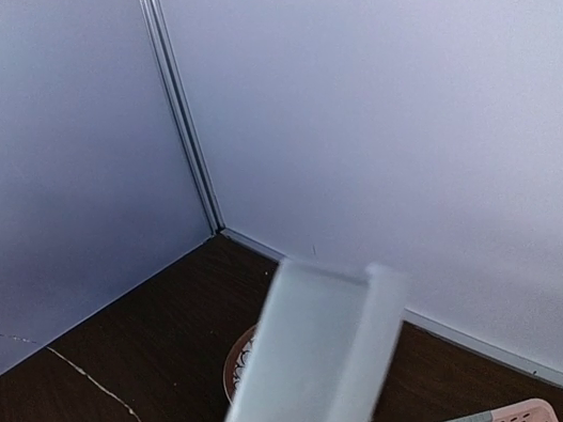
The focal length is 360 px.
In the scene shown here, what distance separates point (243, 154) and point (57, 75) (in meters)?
0.39

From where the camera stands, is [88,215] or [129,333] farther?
[88,215]

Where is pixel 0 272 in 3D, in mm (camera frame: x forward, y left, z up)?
(541, 535, -120)

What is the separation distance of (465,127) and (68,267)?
0.72m

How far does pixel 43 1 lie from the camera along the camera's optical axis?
47.9 centimetres

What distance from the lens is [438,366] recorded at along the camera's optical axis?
42.0cm

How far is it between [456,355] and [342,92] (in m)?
0.38

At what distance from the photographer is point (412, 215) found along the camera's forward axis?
0.46 meters

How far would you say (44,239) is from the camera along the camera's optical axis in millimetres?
596

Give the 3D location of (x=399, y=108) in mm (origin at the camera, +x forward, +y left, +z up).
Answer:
(400, -138, 120)

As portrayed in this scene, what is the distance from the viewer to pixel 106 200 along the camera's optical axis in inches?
26.60

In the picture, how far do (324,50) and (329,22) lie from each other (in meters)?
0.04

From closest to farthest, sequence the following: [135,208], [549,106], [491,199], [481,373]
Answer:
[549,106] < [491,199] < [481,373] < [135,208]

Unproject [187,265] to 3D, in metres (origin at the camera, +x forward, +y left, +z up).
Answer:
(0.739, 0.197, -0.115)

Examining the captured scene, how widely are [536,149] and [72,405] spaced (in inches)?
27.80

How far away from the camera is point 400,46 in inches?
14.17

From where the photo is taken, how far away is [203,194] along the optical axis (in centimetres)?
83.1

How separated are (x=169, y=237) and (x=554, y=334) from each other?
2.490ft

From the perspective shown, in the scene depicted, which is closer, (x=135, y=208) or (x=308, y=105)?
(x=308, y=105)

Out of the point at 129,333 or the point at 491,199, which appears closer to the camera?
the point at 491,199

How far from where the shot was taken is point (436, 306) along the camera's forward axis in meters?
0.49

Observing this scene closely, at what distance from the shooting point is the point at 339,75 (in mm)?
439

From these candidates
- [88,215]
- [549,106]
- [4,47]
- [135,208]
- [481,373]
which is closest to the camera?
[549,106]
